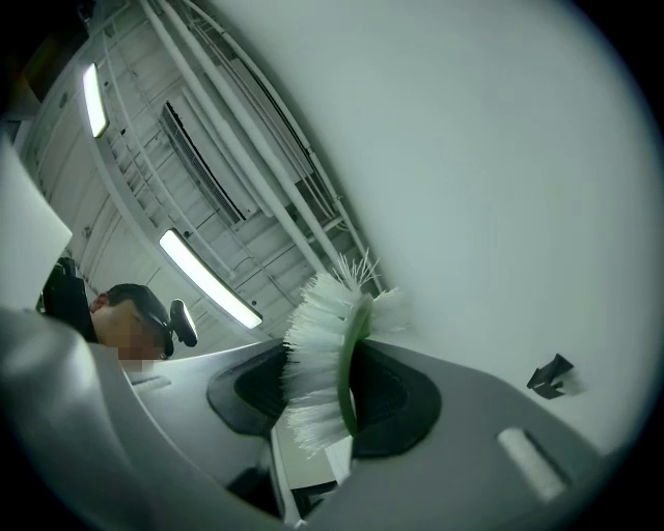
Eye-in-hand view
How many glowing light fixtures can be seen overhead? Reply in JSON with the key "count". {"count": 2}
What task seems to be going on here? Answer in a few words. Scrubbing with a brush
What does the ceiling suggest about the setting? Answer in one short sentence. It looks like an indoor space with exposed pipes along a pale ceiling.
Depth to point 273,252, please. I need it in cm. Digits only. 155.3
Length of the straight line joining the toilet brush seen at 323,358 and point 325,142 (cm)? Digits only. 117.4
